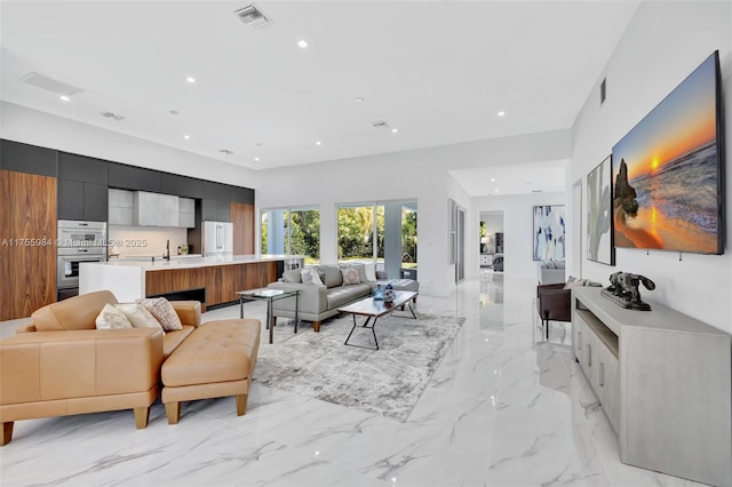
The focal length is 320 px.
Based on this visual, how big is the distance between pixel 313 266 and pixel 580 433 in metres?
4.18

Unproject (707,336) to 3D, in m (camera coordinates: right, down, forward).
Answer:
(1.71, 0.47, 1.59)

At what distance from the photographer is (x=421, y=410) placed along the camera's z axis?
2.35m

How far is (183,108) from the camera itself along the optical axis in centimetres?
509

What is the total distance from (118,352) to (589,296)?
3534 mm

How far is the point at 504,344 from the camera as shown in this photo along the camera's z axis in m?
3.80

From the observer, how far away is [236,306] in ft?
19.7

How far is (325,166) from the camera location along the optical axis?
848 centimetres

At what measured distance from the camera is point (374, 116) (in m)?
5.40

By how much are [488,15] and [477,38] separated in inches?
13.5

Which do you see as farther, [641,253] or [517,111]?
[517,111]

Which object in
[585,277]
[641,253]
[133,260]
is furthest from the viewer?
[133,260]

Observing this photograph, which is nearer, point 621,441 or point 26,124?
point 621,441

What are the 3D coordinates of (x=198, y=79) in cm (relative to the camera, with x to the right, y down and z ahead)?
(-221, -216, 420)

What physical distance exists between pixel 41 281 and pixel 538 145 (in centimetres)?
905

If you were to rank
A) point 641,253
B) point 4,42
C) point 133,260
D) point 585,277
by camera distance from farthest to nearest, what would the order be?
point 133,260 > point 585,277 > point 4,42 > point 641,253

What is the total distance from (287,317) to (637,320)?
3.89 metres

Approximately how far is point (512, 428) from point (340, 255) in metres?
6.57

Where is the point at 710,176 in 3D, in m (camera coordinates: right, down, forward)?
(1.88, -0.36, 1.74)

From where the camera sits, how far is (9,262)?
15.9ft

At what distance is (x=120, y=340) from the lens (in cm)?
203

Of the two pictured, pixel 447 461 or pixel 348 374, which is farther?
pixel 348 374

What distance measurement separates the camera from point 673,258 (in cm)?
221
